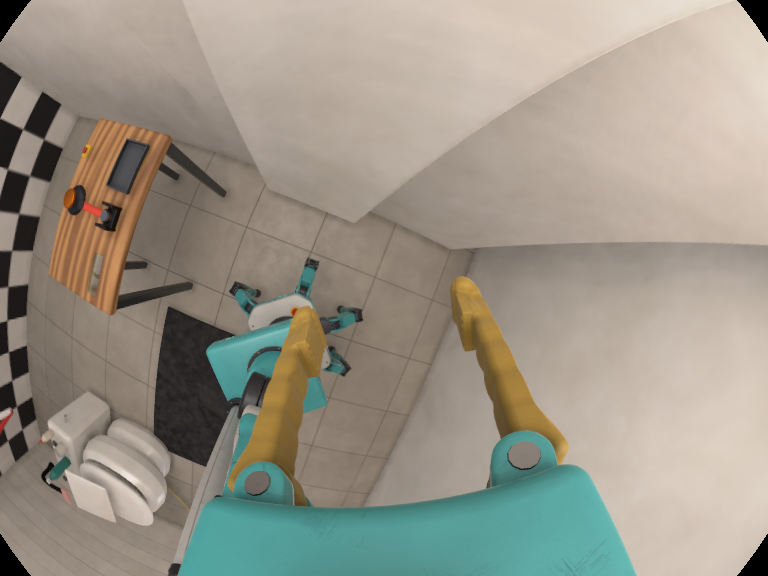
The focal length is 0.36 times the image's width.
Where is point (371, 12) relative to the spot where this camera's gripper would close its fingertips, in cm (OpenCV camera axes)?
(-1.6, -33.9, 2.9)

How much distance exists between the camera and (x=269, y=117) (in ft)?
1.79

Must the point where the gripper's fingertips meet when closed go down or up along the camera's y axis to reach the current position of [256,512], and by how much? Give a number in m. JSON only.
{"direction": "down", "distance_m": 0.035}

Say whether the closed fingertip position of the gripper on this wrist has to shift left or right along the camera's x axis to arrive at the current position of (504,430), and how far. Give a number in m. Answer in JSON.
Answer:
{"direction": "right", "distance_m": 0.039}

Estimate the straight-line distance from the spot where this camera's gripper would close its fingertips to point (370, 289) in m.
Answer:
1.43

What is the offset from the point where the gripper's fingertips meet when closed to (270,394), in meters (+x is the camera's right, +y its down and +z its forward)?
(-0.050, 0.028, -0.071)

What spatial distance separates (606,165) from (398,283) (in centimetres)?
132.8

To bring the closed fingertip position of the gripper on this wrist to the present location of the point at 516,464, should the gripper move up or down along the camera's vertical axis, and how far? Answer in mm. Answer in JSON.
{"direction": "down", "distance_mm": 27}

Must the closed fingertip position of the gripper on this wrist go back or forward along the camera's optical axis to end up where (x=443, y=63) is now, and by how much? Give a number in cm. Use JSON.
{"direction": "forward", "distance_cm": 8.6}

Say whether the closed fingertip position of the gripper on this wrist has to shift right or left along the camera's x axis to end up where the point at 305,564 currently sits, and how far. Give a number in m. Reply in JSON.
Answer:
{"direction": "left", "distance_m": 0.016}

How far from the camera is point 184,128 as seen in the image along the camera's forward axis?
38.43 inches

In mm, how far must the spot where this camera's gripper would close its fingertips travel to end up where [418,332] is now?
1577

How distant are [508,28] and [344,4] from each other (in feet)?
0.62

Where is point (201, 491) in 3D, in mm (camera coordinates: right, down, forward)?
(-330, 368, 321)

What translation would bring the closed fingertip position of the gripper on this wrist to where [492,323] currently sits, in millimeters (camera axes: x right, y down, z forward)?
(50, -1, -54)

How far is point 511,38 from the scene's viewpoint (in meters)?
0.18

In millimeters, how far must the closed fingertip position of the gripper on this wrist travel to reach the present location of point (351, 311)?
1173

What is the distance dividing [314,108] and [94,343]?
210.7 centimetres

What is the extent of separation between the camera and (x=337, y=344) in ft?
5.20

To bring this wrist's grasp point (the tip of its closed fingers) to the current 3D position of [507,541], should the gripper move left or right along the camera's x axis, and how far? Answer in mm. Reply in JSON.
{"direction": "right", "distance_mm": 21}
